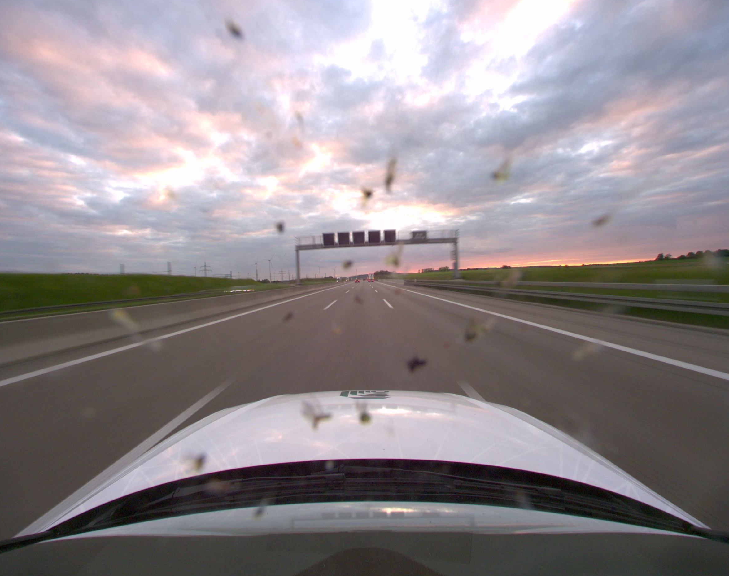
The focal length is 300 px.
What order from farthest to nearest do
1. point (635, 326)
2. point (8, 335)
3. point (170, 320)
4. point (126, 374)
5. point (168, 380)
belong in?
point (170, 320), point (635, 326), point (8, 335), point (126, 374), point (168, 380)

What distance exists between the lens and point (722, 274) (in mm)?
10145

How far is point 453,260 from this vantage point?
125 feet

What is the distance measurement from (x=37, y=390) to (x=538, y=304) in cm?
1794

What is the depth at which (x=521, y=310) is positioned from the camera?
13969mm

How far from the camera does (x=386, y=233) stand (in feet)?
118

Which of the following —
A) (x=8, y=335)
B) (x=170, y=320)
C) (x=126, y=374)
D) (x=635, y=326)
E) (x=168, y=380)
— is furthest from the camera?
(x=170, y=320)

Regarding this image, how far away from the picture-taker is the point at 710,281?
1069 cm

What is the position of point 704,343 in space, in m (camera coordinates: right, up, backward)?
(7.46, -1.18, -6.75)

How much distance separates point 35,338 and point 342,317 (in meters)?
8.76

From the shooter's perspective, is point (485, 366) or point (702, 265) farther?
point (702, 265)

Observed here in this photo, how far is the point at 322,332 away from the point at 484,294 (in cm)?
1740

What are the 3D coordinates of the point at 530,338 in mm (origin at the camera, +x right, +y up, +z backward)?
(4219, -1241, -7769)

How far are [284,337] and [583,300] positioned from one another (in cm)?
1159

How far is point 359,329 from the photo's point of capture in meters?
9.80

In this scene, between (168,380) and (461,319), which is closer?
(168,380)

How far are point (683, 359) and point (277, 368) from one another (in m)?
7.40

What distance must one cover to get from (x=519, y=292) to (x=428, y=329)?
10.2m

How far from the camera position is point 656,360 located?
562cm

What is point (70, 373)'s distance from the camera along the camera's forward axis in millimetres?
5504

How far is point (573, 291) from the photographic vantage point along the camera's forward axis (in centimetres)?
1548

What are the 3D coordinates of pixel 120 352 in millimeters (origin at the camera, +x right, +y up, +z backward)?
(-5736, -1494, -7044)

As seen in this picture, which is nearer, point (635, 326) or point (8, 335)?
point (8, 335)
